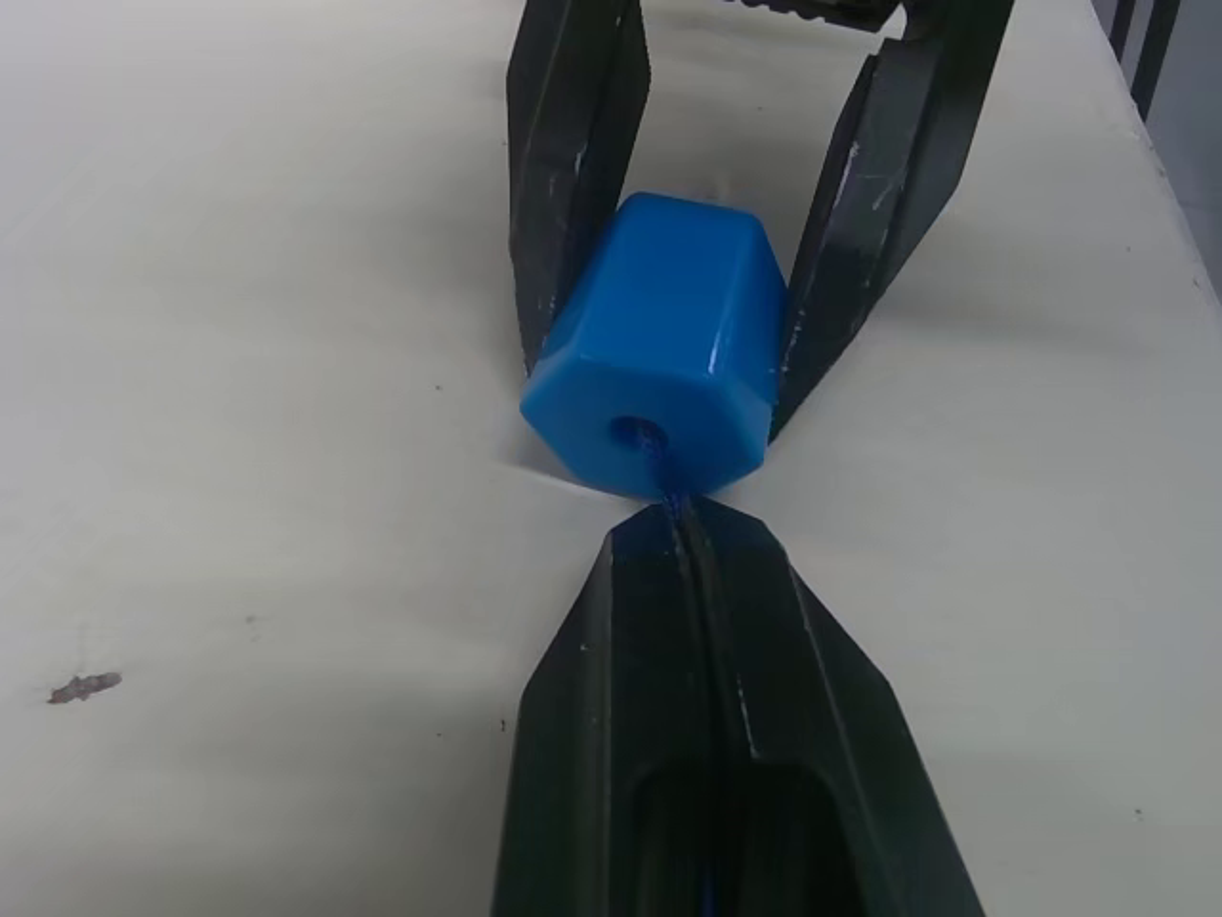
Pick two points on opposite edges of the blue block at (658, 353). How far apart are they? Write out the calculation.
Real span ≈ 4.1 cm
Endpoints: (629, 492), (690, 202)
Span in the image = √((690 - 629)² + (492 - 202)²) = 296 px
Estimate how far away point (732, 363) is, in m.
0.089
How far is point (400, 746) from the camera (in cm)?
8.6
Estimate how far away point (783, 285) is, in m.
0.107
